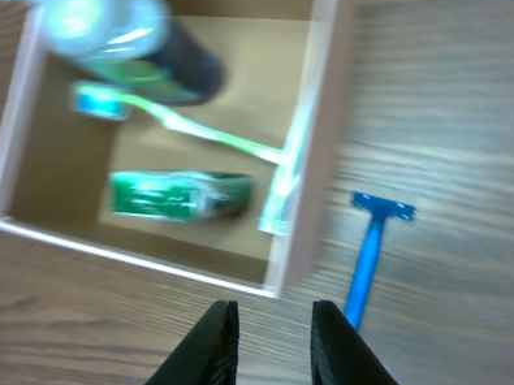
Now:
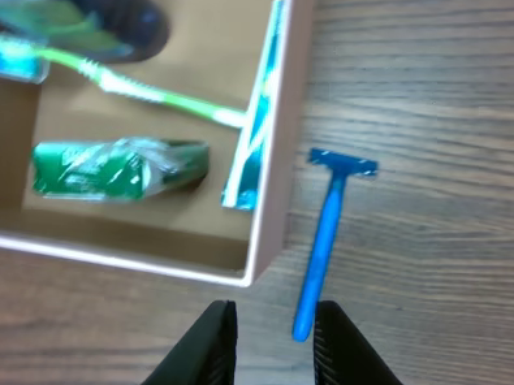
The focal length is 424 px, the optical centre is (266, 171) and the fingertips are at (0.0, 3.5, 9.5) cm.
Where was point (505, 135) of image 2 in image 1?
out of view
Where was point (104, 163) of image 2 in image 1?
[162, 189]
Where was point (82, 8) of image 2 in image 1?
[159, 65]
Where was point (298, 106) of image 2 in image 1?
[334, 147]
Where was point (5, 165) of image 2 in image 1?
[85, 186]
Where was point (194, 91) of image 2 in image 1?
[242, 131]
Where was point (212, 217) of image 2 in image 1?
[250, 240]
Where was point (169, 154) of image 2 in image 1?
[220, 184]
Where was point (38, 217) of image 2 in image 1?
[109, 230]
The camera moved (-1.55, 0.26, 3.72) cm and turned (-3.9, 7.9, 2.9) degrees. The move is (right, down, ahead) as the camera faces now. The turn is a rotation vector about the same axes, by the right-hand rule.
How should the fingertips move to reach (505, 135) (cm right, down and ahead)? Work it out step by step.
Match in image 1: out of view, so can't triangulate
Depth by eye ≈ 24.7 cm
Right of the camera = (x - centre x) * depth / focal length = (505 - 266) * 24.7 / 424 = 13.9 cm
Down from the camera = (y - centre y) * depth / focal length = (135 - 171) * 24.7 / 424 = -2.1 cm
Offset = (right, down, depth) - fingertips = (13.9, -2.1, 24.7) - (0.0, 3.5, 9.5) = (13.9, -5.6, 15.2) cm
Would the fingertips close on that exact spot? no
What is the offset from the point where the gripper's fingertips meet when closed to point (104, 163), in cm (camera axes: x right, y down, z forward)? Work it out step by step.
Match in image 1: (162, 189)
Lens distortion: small
With the camera's turn undone = (162, 189) rotated by (3.9, -7.9, -2.9) degrees = (98, 167)
Parallax in x = 98 - 104 = -6 px, too small to triangulate
Depth by eye ≈ 19.6 cm
Right of the camera = (x - centre x) * depth / focal length = (104 - 266) * 19.6 / 424 = -7.5 cm
Down from the camera = (y - centre y) * depth / focal length = (163 - 171) * 19.6 / 424 = -0.4 cm
Offset = (right, down, depth) - fingertips = (-7.5, -0.4, 19.6) - (0.0, 3.5, 9.5) = (-7.5, -3.9, 10.1) cm
Would the fingertips close on that exact spot? no
